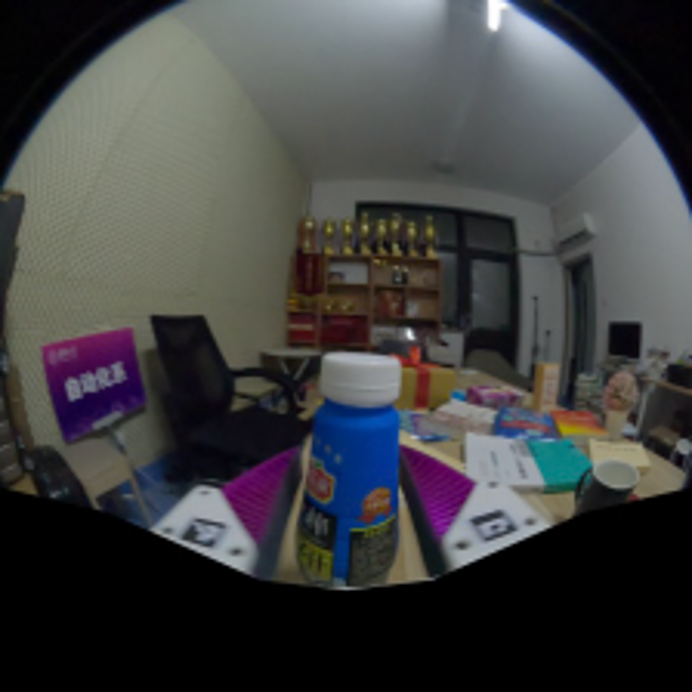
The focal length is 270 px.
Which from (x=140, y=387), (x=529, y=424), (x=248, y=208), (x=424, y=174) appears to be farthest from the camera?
(x=424, y=174)

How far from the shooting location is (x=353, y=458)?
0.096 metres

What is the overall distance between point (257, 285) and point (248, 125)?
1602mm

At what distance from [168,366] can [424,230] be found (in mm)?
3335

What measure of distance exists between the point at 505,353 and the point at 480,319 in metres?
0.631

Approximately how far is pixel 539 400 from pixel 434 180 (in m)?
3.566

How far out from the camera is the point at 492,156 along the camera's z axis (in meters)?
2.232

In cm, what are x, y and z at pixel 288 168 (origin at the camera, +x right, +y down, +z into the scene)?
(-70.5, -210.8, 267.2)

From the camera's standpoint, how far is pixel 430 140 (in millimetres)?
2238

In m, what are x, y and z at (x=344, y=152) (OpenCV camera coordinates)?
(-0.040, -2.326, 2.670)

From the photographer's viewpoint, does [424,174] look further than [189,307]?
Yes

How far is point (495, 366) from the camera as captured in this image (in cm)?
270.8

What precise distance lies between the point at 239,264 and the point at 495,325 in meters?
3.293

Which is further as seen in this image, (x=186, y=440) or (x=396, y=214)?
(x=396, y=214)

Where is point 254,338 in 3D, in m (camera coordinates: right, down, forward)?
(-0.895, -0.060, 2.501)

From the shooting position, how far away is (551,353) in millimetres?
3216

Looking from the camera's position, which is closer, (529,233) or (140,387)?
(140,387)

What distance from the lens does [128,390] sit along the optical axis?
971 mm

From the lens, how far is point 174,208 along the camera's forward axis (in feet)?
3.943

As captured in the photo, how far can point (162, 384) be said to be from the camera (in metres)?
1.308

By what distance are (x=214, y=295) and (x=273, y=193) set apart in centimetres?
138.8

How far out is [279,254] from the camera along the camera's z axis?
9.414 ft

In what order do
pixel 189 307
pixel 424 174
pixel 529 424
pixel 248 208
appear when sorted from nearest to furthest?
pixel 529 424
pixel 189 307
pixel 248 208
pixel 424 174
